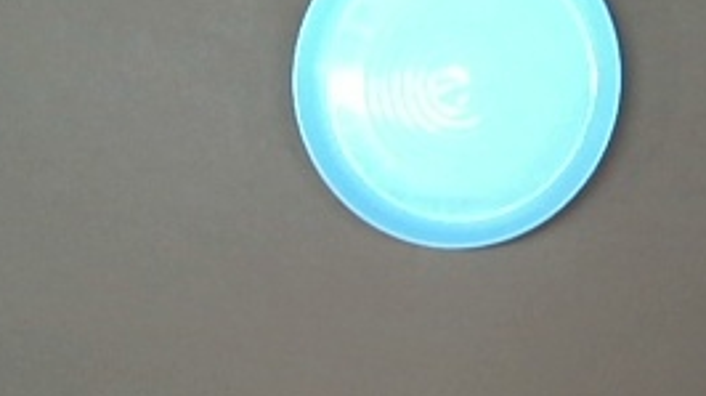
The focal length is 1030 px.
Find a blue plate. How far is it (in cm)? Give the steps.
Location: (455, 81)
Edge pixels: (290, 79), (625, 79)
Apparent span = 625 - 290 = 335 px
Real span ≈ 18.9 cm
Distance = focal length * real span / apparent span = 1030 * 18.9 / 335 = 58.1 cm
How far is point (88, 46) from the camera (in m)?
0.612
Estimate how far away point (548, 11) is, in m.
0.572
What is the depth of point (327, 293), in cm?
61.9
